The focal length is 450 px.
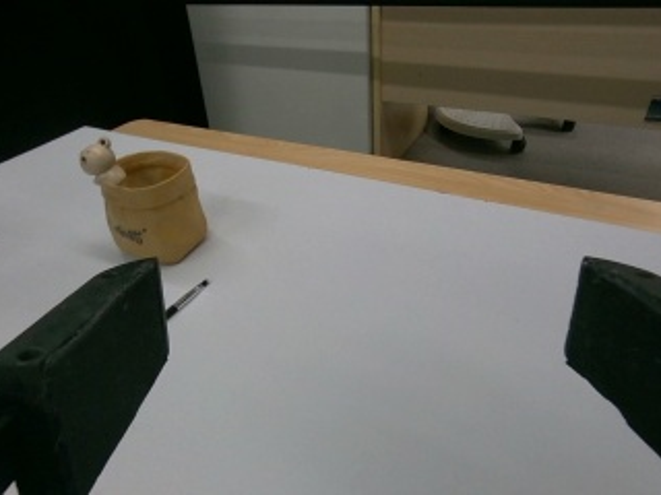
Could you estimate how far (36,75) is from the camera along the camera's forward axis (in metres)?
1.12

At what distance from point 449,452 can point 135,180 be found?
332 mm

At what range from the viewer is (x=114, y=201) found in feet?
1.17

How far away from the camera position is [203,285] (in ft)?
1.19

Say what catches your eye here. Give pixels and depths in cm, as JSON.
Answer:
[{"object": "thin black brush", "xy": [186, 300], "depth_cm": 34.9}, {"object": "tan sack-shaped holder", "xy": [151, 205], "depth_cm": 35.2}]

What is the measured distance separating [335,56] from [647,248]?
1316 mm

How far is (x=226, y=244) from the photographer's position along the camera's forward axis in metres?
0.41

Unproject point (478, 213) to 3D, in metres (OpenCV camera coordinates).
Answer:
(0.139, -0.032, 0.425)

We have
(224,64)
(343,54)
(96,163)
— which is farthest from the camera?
(224,64)

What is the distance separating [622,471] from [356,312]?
177 mm

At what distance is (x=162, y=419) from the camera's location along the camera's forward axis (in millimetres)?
266

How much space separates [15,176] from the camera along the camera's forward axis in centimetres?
55.9

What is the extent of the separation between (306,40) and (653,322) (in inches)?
62.61

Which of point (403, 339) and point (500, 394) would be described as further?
point (403, 339)

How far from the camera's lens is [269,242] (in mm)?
407

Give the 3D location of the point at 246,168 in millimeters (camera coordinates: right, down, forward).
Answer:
(-100, -95, 535)

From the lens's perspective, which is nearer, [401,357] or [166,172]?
[401,357]

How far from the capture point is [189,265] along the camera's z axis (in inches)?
15.25
